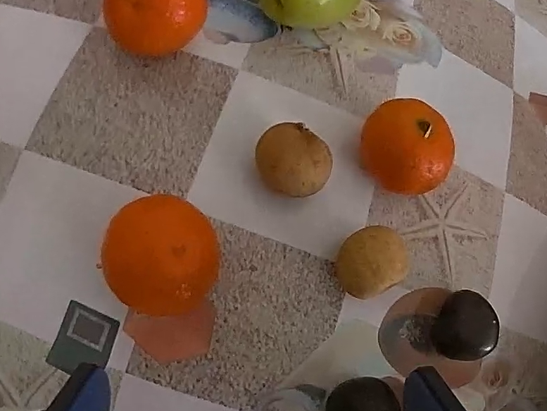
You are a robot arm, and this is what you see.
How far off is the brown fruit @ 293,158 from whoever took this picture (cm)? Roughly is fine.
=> 14cm
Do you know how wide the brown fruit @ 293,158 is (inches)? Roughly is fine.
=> 1in
